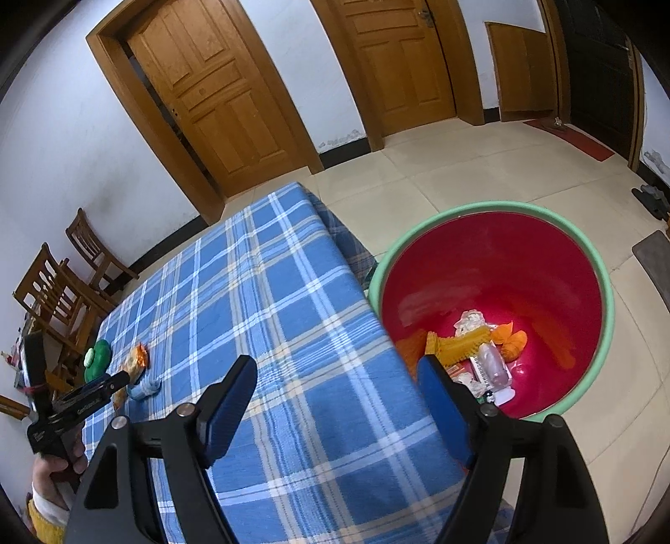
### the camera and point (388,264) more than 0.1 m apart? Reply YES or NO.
YES

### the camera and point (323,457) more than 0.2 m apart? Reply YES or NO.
NO

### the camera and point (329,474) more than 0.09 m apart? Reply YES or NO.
YES

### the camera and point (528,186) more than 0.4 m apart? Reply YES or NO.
YES

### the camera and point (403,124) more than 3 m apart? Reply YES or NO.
NO

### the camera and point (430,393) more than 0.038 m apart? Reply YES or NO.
YES

